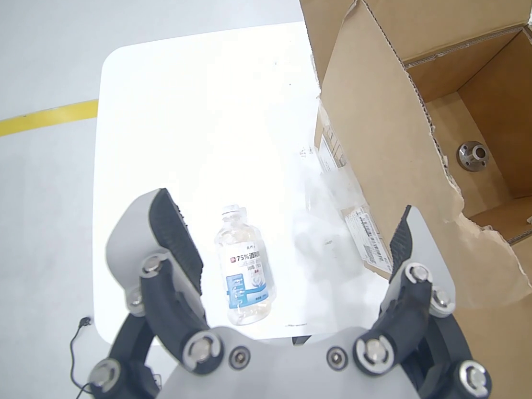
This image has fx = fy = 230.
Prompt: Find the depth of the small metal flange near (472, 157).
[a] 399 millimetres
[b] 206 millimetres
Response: a

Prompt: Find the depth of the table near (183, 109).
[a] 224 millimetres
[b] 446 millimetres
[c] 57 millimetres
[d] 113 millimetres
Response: b

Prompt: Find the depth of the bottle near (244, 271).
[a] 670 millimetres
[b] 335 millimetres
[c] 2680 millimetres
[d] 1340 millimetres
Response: b

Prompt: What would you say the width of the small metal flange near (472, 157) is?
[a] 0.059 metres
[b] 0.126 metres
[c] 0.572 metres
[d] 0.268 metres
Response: a

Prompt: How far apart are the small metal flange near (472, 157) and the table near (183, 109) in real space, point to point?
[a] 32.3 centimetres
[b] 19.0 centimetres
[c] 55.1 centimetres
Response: c

